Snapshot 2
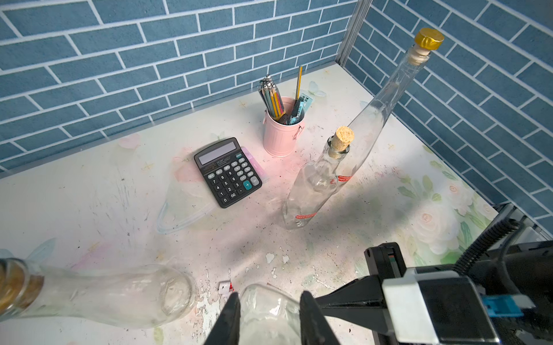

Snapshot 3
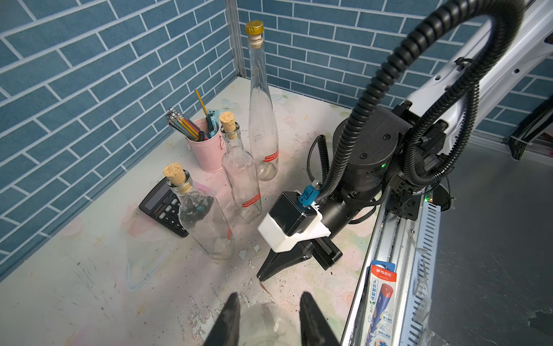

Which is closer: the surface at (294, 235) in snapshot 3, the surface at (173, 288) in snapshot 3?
surface at (294, 235) in snapshot 3
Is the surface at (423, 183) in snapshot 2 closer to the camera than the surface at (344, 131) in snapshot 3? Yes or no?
No
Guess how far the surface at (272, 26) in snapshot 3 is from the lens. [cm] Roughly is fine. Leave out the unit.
72
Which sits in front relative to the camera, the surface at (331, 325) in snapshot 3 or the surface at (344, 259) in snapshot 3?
surface at (331, 325) in snapshot 3
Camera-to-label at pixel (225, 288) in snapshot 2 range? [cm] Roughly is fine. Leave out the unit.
39
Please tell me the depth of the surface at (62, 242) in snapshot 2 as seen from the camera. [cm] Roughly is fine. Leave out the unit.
40
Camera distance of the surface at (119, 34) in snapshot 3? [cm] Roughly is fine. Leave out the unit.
49
